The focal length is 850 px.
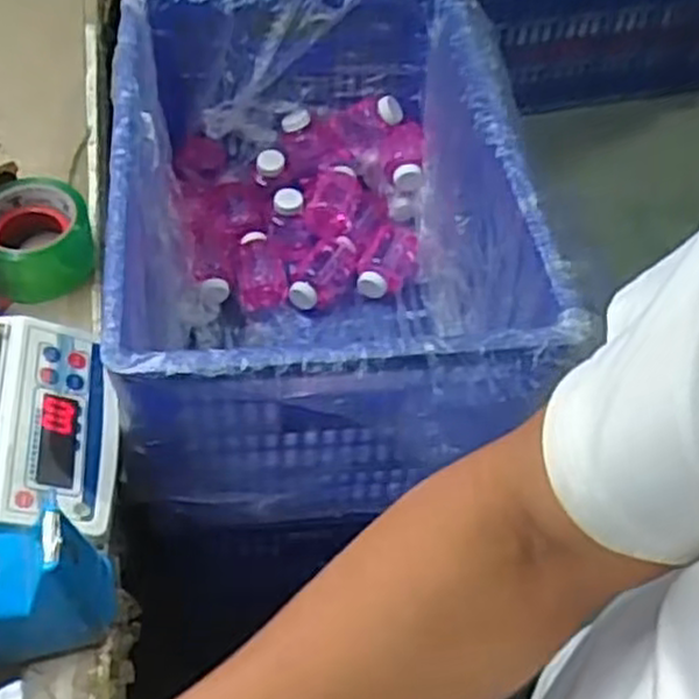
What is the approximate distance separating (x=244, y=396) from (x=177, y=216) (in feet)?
1.09

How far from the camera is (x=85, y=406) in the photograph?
2.089 feet

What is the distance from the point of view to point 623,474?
27.6cm

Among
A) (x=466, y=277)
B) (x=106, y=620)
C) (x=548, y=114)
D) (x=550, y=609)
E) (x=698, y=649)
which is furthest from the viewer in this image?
(x=548, y=114)

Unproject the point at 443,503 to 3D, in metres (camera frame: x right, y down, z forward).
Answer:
(0.037, 0.061, 0.338)

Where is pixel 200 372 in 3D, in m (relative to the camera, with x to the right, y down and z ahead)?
(-0.104, 0.016, 0.589)

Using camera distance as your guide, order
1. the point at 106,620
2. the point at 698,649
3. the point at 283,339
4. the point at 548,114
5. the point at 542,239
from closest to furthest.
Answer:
the point at 698,649 → the point at 106,620 → the point at 542,239 → the point at 283,339 → the point at 548,114

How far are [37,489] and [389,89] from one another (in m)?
0.65

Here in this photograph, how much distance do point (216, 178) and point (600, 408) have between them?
0.81m

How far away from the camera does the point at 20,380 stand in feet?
2.00

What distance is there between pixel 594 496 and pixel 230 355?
0.35 meters

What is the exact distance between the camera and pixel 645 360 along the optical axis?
27.2 centimetres

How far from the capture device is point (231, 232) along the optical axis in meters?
0.99

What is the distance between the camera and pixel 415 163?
989 mm

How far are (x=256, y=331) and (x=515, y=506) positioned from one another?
0.65 metres

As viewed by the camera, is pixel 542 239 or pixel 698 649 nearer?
pixel 698 649

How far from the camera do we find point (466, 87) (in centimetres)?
80.1

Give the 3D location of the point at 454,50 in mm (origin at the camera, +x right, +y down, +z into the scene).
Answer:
(104, -297, 836)

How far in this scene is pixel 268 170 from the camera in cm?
99.7

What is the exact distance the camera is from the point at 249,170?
1.03m

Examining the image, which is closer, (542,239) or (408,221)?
(542,239)

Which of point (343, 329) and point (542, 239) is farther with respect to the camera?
point (343, 329)

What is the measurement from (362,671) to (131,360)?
321mm
